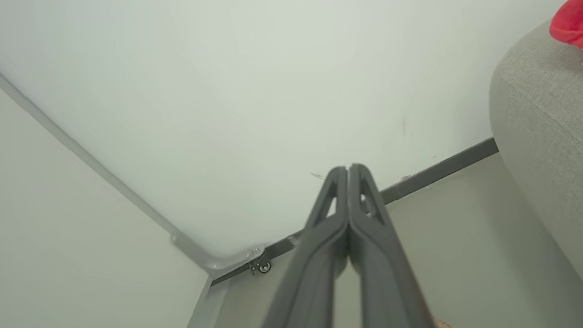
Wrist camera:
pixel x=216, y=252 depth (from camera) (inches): 43.9
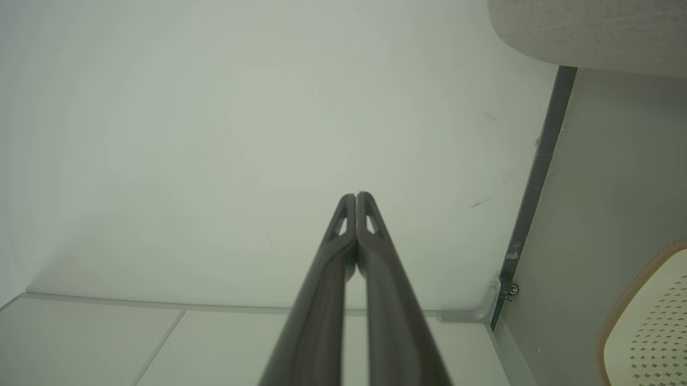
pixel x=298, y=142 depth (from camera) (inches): 28.8
